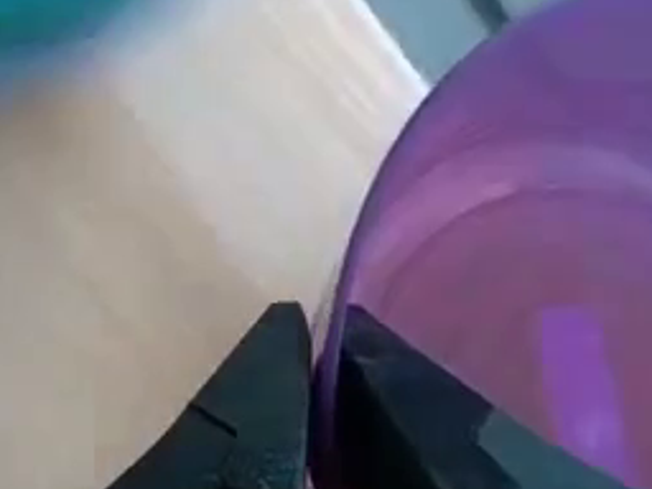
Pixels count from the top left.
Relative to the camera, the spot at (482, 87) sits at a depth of 5.2 in.
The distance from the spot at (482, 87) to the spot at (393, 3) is 60.9 in.
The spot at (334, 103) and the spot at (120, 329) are 3.8 in apart.
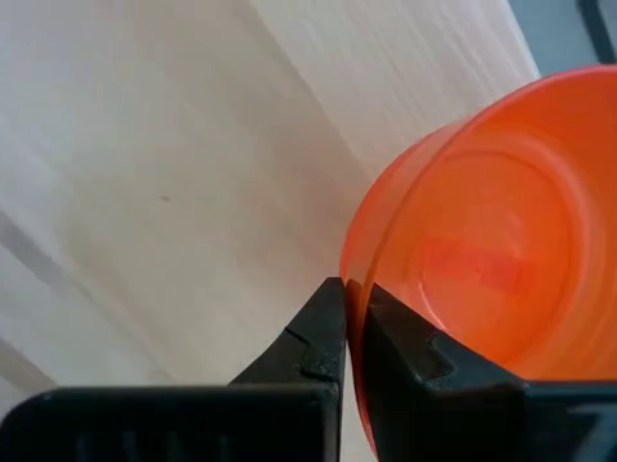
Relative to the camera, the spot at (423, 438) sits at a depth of 2.4 in.
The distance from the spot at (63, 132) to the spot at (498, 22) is 6.7 in.
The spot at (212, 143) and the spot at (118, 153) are 1.2 in apart.
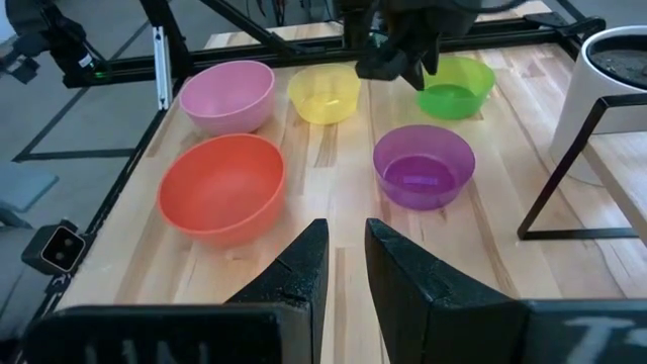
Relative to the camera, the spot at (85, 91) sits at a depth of 99.6 in.
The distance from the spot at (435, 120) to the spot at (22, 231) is 32.3 in.
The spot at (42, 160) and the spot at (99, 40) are 69.6 in apart.
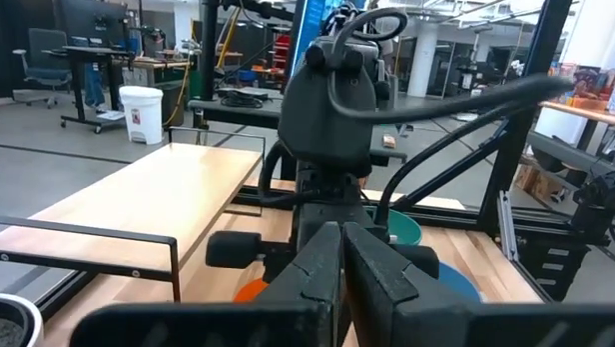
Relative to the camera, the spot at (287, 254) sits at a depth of 10.3 in.
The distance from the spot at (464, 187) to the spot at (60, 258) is 129.7 in.
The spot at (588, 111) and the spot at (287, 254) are 117.9 in apart.
